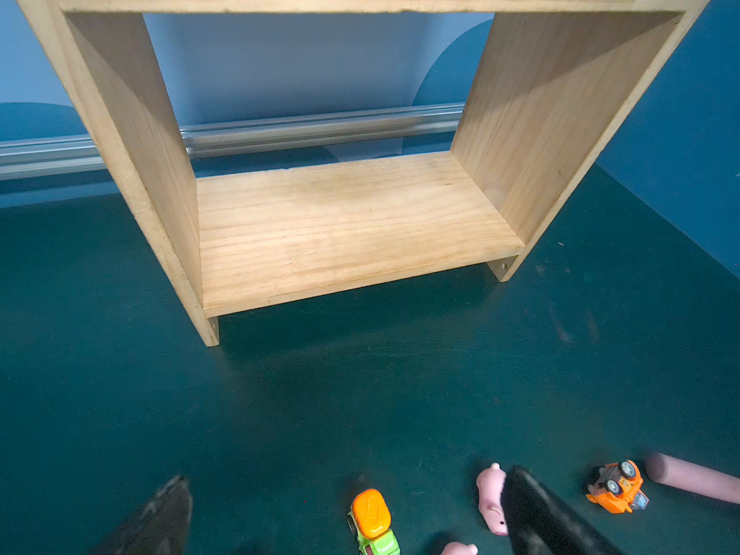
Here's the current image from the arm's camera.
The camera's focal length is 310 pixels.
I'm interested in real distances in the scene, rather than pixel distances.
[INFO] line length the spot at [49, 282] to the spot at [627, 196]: 36.2 inches
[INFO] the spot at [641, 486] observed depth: 12.2 inches
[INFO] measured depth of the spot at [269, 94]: 18.0 inches
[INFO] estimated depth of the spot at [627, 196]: 25.1 inches
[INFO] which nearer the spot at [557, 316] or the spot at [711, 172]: The spot at [557, 316]
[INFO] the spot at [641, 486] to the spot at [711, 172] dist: 20.6 inches
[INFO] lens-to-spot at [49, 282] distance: 13.4 inches
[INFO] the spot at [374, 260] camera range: 13.8 inches
